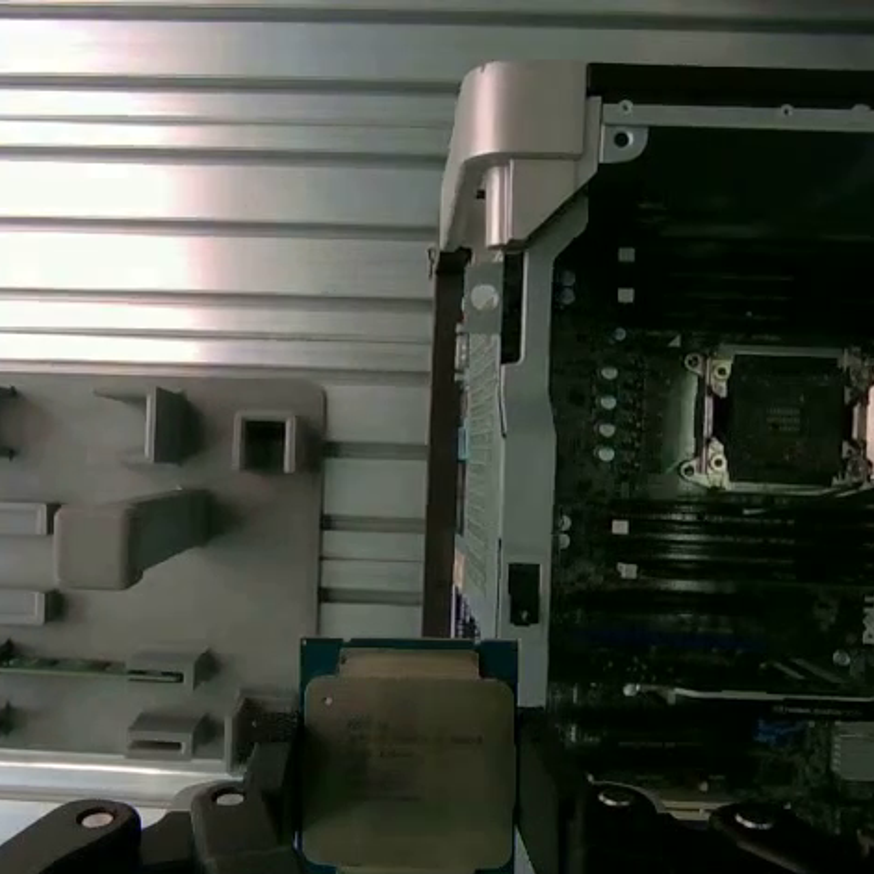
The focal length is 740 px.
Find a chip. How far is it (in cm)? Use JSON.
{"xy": [405, 761], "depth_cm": 14.7}
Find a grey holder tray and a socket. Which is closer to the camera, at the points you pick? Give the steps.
Grey holder tray: at (127, 557), depth ≈ 26.2 cm
Socket: at (784, 420), depth ≈ 37.3 cm
Compare the depths: 26.2 < 37.3
Answer: grey holder tray
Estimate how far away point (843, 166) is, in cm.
26.3
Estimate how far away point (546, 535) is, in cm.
23.0
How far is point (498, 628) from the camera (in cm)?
23.2
